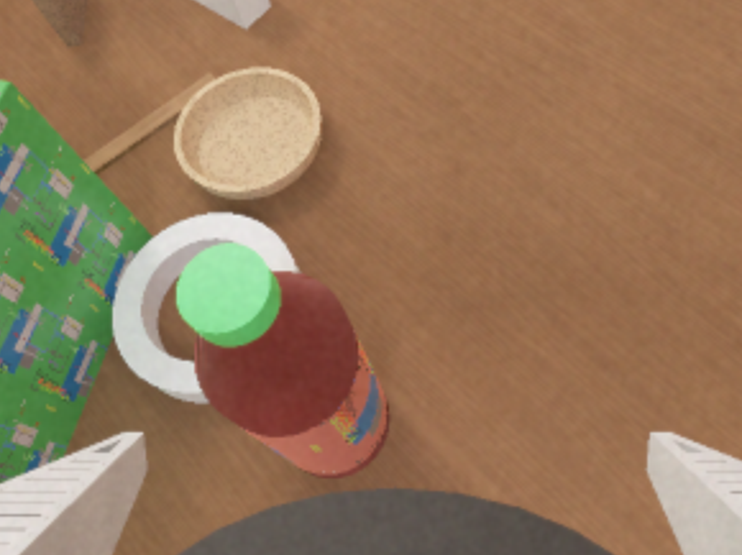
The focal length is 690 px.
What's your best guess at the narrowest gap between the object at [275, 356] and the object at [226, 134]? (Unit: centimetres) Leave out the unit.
11.3
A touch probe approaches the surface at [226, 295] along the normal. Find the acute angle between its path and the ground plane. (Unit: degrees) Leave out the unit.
90
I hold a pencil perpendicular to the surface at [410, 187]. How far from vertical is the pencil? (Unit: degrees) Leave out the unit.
0
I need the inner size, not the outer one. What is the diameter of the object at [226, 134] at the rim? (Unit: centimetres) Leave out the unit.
8.9
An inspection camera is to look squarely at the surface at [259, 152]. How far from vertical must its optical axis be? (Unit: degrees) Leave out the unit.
0
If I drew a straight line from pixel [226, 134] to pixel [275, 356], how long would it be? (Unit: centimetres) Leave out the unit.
27.5
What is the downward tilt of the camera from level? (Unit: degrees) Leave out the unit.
66
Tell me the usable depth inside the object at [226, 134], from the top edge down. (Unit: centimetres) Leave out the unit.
1.9
